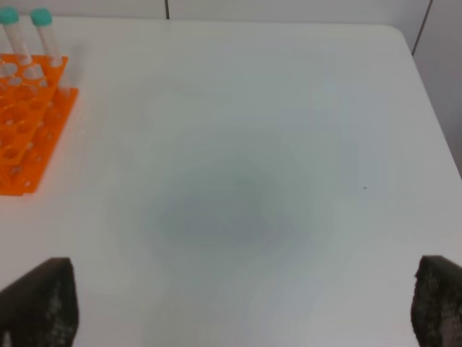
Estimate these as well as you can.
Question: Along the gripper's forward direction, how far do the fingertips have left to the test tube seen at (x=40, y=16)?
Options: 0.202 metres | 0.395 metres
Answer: 0.395 metres

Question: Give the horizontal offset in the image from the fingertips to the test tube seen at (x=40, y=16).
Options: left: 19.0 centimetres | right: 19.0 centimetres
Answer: left: 19.0 centimetres

